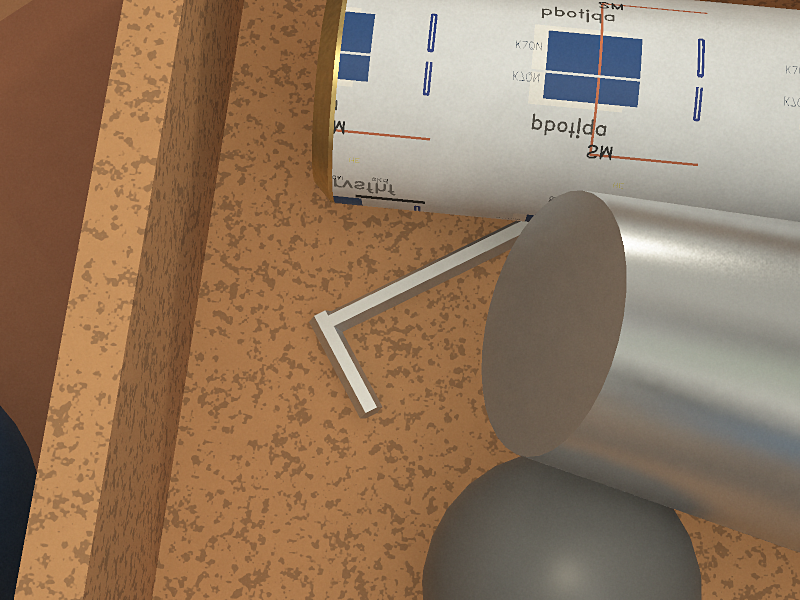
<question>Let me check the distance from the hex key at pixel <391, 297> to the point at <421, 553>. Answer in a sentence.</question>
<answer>The straight-line distance between the hex key at pixel <391, 297> and the point at <421, 553> is 6cm.</answer>
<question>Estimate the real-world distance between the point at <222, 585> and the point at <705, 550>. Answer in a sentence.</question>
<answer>Between the point at <222, 585> and the point at <705, 550>, the distance is 11cm.</answer>
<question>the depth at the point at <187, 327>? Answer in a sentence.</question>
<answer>The picture puts the point at <187, 327> at a depth of 35cm.</answer>
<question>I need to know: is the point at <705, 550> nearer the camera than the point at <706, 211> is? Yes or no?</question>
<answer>no</answer>
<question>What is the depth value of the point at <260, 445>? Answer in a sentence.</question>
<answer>The camera sees the point at <260, 445> at a depth of 35cm.</answer>
